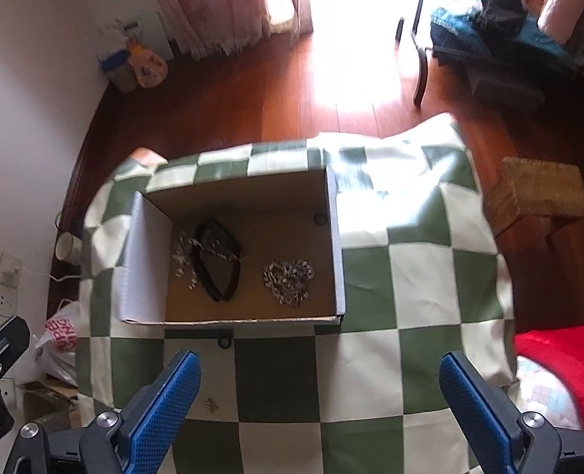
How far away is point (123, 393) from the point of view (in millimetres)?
270

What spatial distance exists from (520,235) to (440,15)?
0.83 m

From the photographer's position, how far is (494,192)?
69.8 cm

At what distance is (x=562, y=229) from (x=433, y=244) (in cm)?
84.4

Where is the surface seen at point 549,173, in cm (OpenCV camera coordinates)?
(64.3, -18.3, 58.3)

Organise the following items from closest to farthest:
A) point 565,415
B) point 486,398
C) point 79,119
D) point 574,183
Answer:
point 486,398, point 565,415, point 574,183, point 79,119

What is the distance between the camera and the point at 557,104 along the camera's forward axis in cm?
91.8

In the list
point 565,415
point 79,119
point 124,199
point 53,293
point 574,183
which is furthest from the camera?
point 79,119

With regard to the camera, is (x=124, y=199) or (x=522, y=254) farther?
(x=522, y=254)

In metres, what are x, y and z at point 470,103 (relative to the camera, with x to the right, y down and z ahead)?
(0.637, -0.512, 0.939)

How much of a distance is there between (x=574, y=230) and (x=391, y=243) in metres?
0.93

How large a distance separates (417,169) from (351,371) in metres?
0.24

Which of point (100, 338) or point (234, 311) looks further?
point (100, 338)

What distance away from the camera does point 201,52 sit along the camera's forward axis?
116.0 centimetres

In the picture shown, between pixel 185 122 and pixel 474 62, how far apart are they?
41.41 inches

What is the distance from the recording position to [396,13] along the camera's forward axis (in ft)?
3.92

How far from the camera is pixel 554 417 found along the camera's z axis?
0.22 metres

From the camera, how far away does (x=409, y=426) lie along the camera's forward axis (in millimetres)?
227

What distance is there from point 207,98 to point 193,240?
98.1cm

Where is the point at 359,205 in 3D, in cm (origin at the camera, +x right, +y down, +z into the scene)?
(7.1, -3.4, 32.6)

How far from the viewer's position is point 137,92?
1175 mm

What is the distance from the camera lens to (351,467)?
0.723 ft

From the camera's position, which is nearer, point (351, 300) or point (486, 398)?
point (486, 398)
